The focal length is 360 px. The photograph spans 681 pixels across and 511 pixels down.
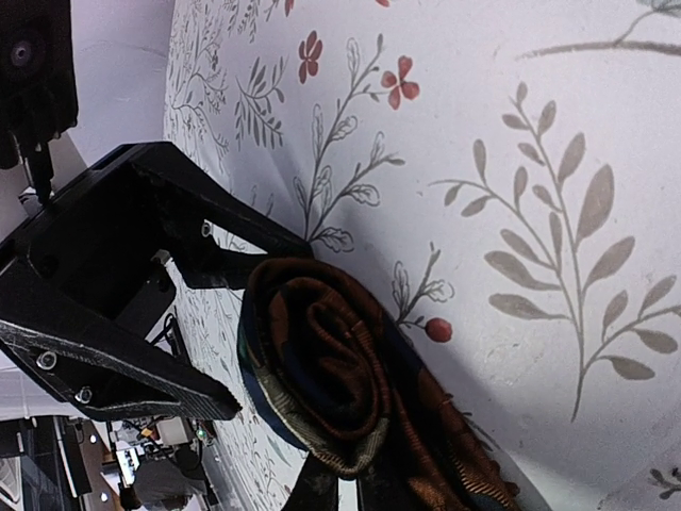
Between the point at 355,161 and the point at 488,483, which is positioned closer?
the point at 488,483

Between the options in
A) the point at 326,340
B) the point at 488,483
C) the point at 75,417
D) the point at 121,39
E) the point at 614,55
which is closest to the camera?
the point at 614,55

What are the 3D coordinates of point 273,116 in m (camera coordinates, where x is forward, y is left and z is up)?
(0.132, 0.026, 0.052)

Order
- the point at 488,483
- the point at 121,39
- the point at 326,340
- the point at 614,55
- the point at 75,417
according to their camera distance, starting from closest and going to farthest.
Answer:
the point at 614,55, the point at 488,483, the point at 326,340, the point at 121,39, the point at 75,417

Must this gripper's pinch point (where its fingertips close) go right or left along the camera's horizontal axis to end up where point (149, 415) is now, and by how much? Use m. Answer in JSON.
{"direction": "left", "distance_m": 0.064}

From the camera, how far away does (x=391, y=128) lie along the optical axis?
80 millimetres

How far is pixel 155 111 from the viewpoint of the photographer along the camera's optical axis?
1.484 feet

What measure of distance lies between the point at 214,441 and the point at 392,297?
449 millimetres

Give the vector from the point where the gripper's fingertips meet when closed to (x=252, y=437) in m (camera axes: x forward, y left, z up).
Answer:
(0.142, 0.066, -0.082)

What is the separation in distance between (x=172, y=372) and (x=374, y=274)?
5.6 centimetres

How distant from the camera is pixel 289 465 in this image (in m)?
0.178

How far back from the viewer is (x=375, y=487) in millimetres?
63

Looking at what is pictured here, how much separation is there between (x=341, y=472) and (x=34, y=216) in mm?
132

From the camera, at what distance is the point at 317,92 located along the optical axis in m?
0.104

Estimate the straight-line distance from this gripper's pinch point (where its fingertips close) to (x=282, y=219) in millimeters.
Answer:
81

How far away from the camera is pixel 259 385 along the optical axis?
0.255 feet

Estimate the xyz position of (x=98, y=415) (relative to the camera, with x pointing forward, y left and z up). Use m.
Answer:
(0.104, 0.090, -0.060)

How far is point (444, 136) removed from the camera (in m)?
0.068

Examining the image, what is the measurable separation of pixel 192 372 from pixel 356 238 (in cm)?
5.4

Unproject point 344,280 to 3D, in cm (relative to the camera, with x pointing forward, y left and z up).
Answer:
(9.8, -0.1, -0.8)

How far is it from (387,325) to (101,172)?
0.379 feet

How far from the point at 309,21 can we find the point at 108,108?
47.0 centimetres

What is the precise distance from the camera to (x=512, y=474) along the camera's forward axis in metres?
0.061

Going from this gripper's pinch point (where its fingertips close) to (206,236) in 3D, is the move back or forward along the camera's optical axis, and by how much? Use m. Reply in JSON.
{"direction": "forward", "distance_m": 0.055}

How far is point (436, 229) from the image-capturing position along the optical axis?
74mm

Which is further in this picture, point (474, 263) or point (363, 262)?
point (363, 262)

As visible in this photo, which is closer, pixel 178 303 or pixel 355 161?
pixel 355 161
